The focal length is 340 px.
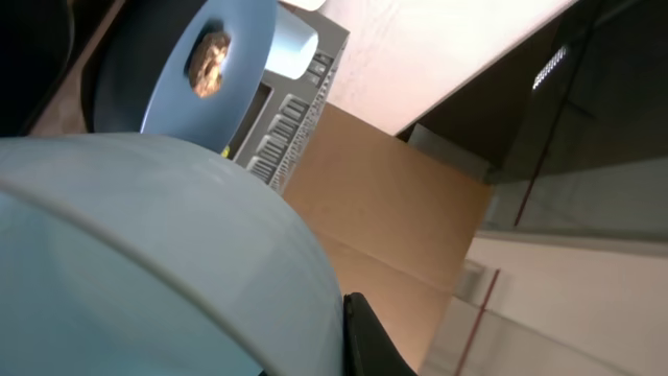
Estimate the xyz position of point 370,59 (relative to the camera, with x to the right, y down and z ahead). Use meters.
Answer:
(0.080, -0.309, 0.807)

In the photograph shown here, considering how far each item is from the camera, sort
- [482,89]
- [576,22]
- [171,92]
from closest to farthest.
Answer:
[171,92] < [482,89] < [576,22]

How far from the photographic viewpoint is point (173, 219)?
2.39 inches

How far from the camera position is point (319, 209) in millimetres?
1145

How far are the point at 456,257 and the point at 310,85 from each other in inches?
34.39

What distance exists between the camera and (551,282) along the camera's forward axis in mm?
2439

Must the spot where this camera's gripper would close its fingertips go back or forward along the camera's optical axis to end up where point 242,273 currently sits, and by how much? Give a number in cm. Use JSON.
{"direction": "back", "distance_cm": 3.3}

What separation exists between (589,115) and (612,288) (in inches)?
59.03

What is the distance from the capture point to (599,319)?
2.035 m

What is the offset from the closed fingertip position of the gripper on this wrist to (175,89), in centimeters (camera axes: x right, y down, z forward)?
(-14.0, -12.1, 20.2)

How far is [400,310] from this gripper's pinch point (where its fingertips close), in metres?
1.139

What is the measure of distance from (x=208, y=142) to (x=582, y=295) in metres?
2.631

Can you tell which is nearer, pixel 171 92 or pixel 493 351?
pixel 171 92

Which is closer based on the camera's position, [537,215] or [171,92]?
[171,92]

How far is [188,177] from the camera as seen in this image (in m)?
0.073

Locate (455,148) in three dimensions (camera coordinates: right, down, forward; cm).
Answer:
(43.3, -14.5, 123.1)

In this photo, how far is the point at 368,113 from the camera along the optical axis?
1123 millimetres

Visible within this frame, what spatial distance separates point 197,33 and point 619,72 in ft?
11.155

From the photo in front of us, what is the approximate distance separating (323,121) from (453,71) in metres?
0.550

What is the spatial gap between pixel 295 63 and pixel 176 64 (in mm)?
125

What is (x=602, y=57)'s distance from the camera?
9.317ft

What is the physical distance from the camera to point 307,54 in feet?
1.221

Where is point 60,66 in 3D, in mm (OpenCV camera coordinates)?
(-106, -47, 129)

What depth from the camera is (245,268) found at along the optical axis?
64 mm

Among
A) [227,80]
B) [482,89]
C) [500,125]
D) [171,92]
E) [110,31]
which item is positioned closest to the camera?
[110,31]

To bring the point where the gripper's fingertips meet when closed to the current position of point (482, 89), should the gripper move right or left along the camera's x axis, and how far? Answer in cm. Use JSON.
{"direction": "right", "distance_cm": 35.9}

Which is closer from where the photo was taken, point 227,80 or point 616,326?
point 227,80
